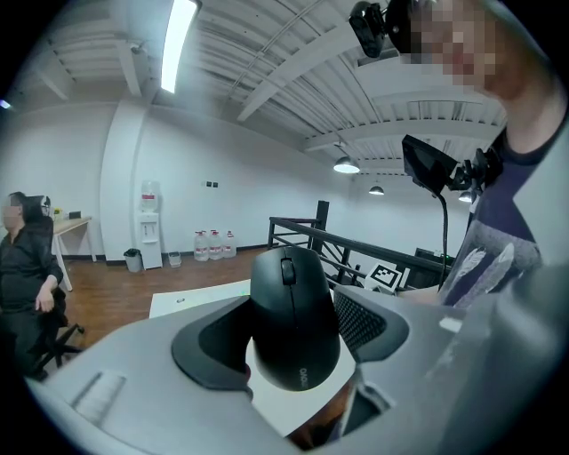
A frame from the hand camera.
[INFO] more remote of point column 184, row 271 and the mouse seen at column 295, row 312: point column 184, row 271
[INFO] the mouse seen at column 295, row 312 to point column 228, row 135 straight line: 3.1 m
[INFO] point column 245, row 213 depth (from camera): 2.8 m
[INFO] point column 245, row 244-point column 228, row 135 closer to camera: point column 228, row 135
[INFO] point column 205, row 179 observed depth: 2.2 m
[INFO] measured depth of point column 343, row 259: 3.8 m
